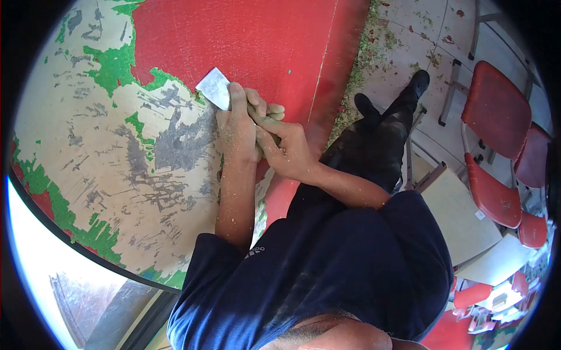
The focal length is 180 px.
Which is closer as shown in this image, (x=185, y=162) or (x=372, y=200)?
(x=185, y=162)

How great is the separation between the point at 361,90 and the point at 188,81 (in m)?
1.198

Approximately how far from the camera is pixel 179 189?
9.94 inches

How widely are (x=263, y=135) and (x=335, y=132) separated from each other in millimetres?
1256

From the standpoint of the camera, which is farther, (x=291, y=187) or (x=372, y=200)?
(x=291, y=187)

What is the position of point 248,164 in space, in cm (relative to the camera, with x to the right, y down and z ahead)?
(-5.5, -2.8, 26.5)

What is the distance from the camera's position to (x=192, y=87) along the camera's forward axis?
18.3 centimetres

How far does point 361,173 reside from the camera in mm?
479

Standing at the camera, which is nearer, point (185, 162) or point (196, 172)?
point (185, 162)

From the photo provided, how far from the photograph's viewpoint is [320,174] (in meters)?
0.284

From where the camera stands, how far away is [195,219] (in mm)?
332

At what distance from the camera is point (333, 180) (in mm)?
295

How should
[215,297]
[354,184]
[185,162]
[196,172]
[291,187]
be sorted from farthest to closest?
[291,187] → [354,184] → [196,172] → [185,162] → [215,297]

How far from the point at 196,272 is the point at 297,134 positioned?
10.93 inches

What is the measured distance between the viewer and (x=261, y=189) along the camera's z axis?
1.996 ft

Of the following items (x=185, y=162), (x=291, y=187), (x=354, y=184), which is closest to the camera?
(x=185, y=162)

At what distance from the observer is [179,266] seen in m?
0.334

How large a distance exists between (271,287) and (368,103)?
1250 millimetres

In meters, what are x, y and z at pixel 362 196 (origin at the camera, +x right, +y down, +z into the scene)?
(0.146, 0.026, 0.318)

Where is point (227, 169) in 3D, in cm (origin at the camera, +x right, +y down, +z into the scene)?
(-8.5, -1.9, 25.7)

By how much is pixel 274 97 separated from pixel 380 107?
0.994 meters

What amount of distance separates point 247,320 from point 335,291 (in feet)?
0.370

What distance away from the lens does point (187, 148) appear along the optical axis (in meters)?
0.231
